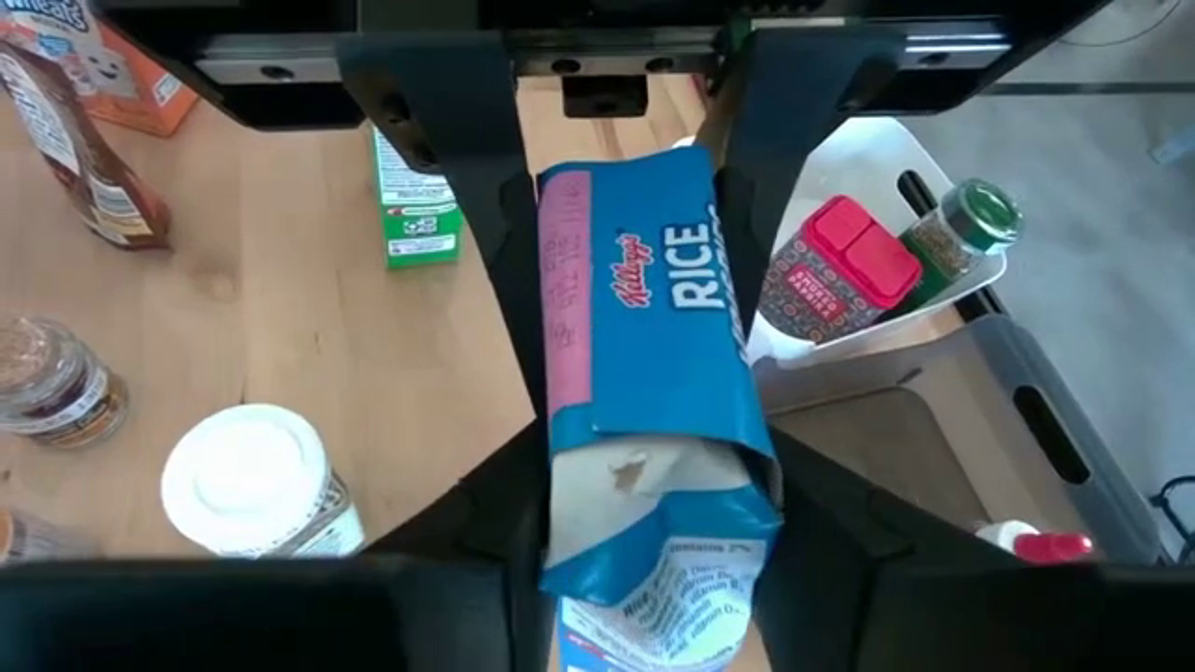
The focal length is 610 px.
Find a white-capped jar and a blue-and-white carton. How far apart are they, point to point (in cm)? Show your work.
White-capped jar: pixel (254, 493), depth ~ 18.1 cm
Blue-and-white carton: pixel (665, 519), depth ~ 7.8 cm
Difference in the image plane ~ 11.4 cm
Depth difference = 18.1 - 7.8 = 10.3 cm
Total distance = sqrt(difference in the image plane**2 + depth difference**2) = sqrt(11.4**2 + 10.3**2) = 15.4 cm
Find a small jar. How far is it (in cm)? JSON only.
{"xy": [64, 398], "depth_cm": 24.0}
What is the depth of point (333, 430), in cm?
30.0
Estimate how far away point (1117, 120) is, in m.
2.479
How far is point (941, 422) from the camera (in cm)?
39.1
